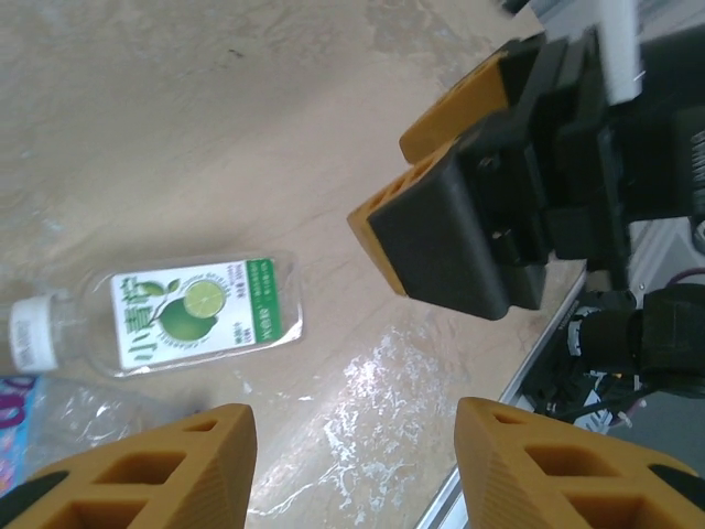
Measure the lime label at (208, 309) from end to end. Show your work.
True size ~ 9.2 cm
Opposite edges: (116, 323), (278, 299)
Size in the image = sqrt((278 - 116)**2 + (323 - 299)**2) = 164 px
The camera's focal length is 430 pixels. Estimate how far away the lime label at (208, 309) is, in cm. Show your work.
Distance = focal length * true size / size in the image = 430 * 9.2 / 164 = 24.1 cm
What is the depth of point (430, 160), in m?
0.14
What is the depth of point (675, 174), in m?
0.12
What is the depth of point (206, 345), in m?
0.25
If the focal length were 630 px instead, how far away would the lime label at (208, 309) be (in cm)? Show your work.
Distance = focal length * true size / size in the image = 630 * 9.2 / 164 = 35.3 cm
